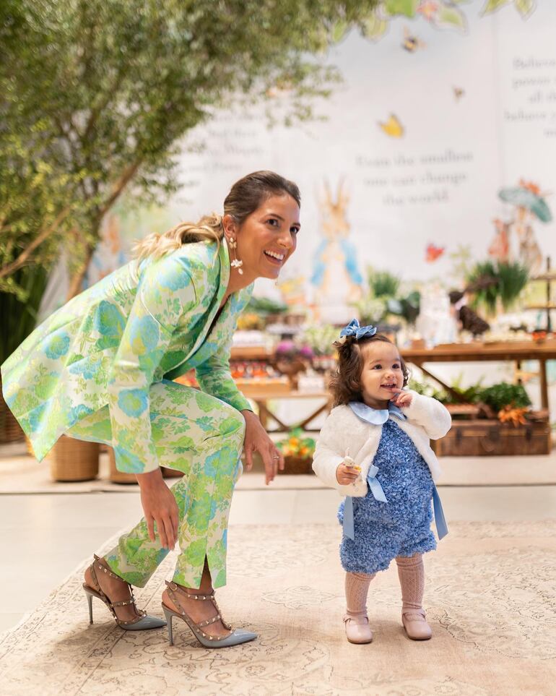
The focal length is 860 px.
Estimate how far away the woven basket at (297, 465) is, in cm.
591.0
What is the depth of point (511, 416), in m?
6.477
